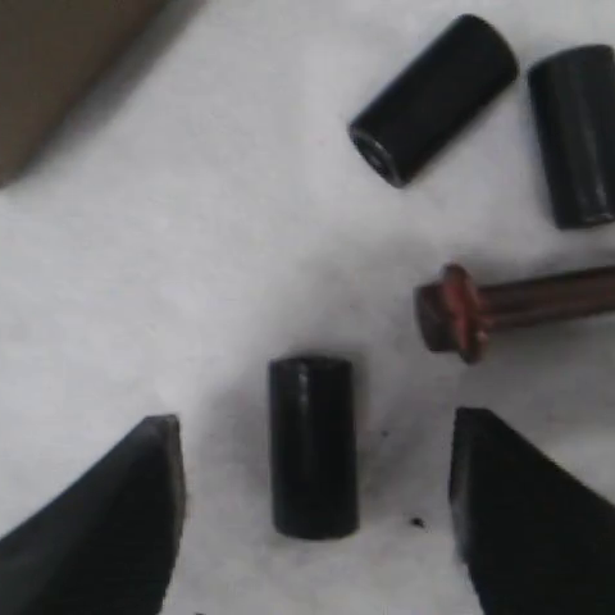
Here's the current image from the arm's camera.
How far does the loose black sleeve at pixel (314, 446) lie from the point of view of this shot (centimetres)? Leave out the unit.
13.0
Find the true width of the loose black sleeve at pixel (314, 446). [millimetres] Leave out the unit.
18
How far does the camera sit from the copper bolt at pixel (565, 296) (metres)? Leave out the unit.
0.138
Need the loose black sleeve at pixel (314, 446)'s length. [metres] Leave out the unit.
0.038
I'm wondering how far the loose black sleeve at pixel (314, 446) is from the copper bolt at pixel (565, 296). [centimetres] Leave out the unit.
6.4
